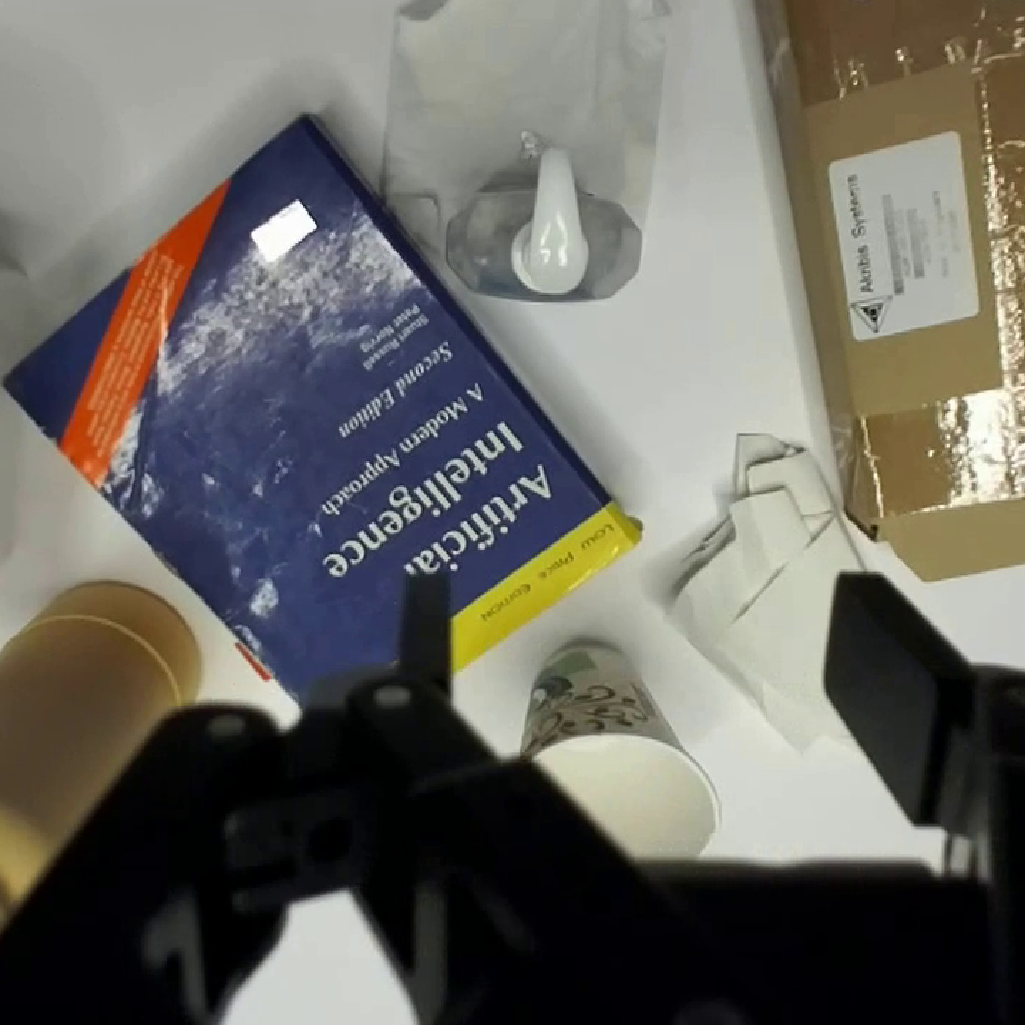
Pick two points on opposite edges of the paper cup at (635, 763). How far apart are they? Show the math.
Real span ≈ 11.2 cm
Opposite edges: (538, 674), (713, 834)
Span in the image = √((713 − 538)² + (834 − 674)²) = 237 px
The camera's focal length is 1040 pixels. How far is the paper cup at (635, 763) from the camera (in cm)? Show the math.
Depth = focal length × real span / span in the image = 1040 × 11.2 / 237 = 49.1 cm
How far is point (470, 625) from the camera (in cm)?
49.1
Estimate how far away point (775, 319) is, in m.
0.490
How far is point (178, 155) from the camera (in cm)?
47.1
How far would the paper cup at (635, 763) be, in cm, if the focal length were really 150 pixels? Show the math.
Depth = focal length × real span / span in the image = 150 × 11.2 / 237 = 7.1 cm
